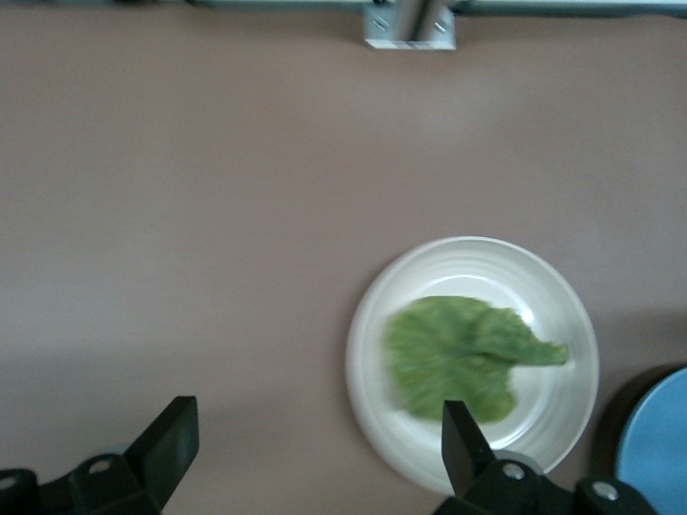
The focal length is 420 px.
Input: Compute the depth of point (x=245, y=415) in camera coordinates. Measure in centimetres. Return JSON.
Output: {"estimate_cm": 32.6}
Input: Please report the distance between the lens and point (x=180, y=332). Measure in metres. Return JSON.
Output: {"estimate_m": 0.331}
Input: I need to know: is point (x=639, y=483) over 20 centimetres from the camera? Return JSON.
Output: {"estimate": true}
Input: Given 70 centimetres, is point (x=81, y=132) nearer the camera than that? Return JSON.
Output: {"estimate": true}
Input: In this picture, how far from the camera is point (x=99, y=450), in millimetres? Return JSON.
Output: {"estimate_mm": 313}
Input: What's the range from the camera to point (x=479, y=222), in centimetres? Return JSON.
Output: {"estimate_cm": 36.4}
